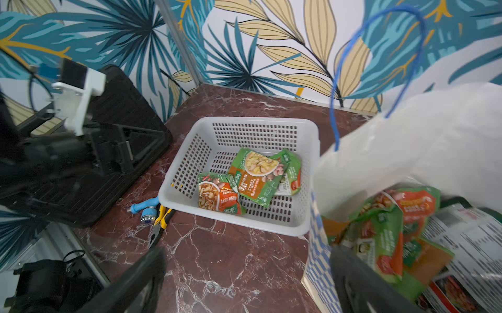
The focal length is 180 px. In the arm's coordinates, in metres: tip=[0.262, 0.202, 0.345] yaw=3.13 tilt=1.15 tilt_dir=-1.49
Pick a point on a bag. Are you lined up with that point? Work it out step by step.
Bag: at (436, 146)
Spot straight below the gripper: (281, 293)
Error right in the image ~ 0.262 m
Error up in the image ~ 0.158 m
Image right, in the arm's axes = (cos(yaw), sin(yaw)) = (cos(3.13), sin(3.13)) = (-1.000, 0.012)
Image up, in the arm's axes = (-sin(yaw), cos(yaw)) = (-0.012, -1.000)
Move = error right * image right + error up * image up = 0.262 * (-1.000, 0.012) + 0.158 * (-0.012, -1.000) = (-0.264, -0.155) m
New position = tip + move = (0.262, 0.202) + (-0.264, -0.155) = (-0.002, 0.047) m
Length of the move = sqrt((-0.264)**2 + (-0.155)**2) = 0.306 m
Lined up (within 0.02 m)? 0.306 >= 0.02, so no
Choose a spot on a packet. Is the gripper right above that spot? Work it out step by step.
Packet: at (257, 171)
Spot straight below the gripper: (281, 293)
Error right in the image ~ -0.035 m
Error up in the image ~ 0.248 m
Image right, in the arm's axes = (cos(yaw), sin(yaw)) = (cos(3.13), sin(3.13)) = (-1.000, 0.012)
Image up, in the arm's axes = (-sin(yaw), cos(yaw)) = (-0.012, -1.000)
Move = error right * image right + error up * image up = -0.035 * (-1.000, 0.012) + 0.248 * (-0.012, -1.000) = (0.032, -0.248) m
New position = tip + move = (0.262, 0.202) + (0.032, -0.248) = (0.294, -0.046) m
Length of the move = sqrt(0.032**2 + (-0.248)**2) = 0.250 m
Lined up (within 0.02 m)? 0.250 >= 0.02, so no
